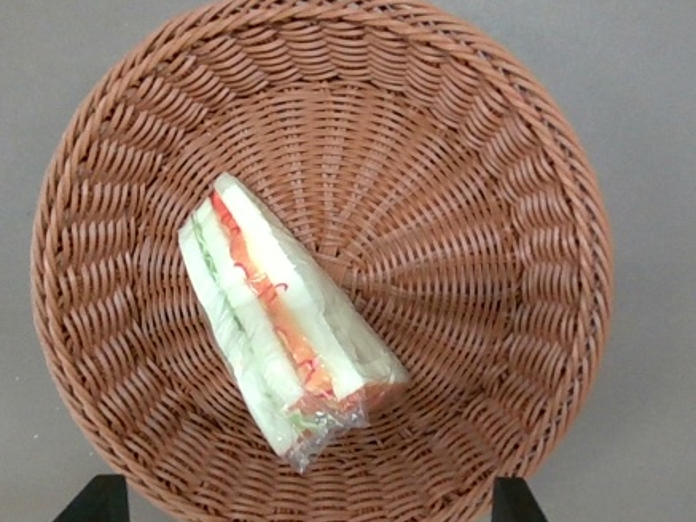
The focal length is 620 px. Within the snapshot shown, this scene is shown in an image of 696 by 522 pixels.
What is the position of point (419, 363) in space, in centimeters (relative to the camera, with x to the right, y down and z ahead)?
(4.1, 5.9, 35.1)

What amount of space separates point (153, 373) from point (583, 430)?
259 millimetres

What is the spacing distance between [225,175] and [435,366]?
15.7cm

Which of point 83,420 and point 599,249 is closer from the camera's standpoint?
point 599,249

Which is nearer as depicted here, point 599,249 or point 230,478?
point 599,249

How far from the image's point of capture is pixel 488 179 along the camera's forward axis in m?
0.339

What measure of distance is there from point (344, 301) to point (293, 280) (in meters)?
0.032

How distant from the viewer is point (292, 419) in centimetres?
24.2

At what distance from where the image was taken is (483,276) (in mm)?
344

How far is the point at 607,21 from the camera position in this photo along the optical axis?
13.30 inches

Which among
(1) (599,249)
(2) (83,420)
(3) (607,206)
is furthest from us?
(3) (607,206)

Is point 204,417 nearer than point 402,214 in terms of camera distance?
No

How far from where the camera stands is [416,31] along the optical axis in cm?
28.7

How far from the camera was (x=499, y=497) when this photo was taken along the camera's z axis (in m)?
0.133

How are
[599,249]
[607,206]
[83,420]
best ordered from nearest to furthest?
[599,249] < [83,420] < [607,206]

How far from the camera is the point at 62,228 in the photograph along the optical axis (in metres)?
0.317

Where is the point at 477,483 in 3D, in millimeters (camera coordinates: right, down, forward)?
(69, 118, 322)

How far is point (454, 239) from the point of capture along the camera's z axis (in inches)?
13.40

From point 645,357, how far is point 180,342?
10.77 inches

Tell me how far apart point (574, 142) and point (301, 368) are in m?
0.164

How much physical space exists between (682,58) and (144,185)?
0.305 m

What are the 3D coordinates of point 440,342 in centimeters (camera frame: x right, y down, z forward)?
(5.2, 4.7, 34.9)

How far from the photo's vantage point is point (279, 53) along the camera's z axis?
12.44 inches
